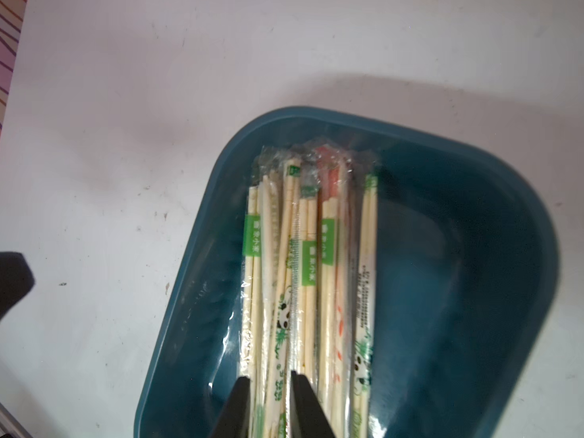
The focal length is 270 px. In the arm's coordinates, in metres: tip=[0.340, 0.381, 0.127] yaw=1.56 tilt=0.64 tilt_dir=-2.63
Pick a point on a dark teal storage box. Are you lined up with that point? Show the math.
Dark teal storage box: pixel (467, 240)
Going straight down, the gripper lands at: (276, 390)
Error right in the picture ≈ 0.086 m
Error up in the picture ≈ 0.055 m
Picture right, in the arm's axes = (cos(yaw), sin(yaw)) = (cos(1.56), sin(1.56)) = (0.011, 1.000)
Picture up, in the arm's axes = (-sin(yaw), cos(yaw)) = (-1.000, 0.011)
Move = error right × picture right + error up × picture up = 0.086 × (0.011, 1.000) + 0.055 × (-1.000, 0.011) = (-0.054, 0.087) m
New position = tip + move = (0.340, 0.381) + (-0.054, 0.087) = (0.286, 0.468) m
Length of the move = √((-0.054)² + 0.087²) = 0.102 m
Lined up (within 0.02 m)? 0.102 ≥ 0.02, so no
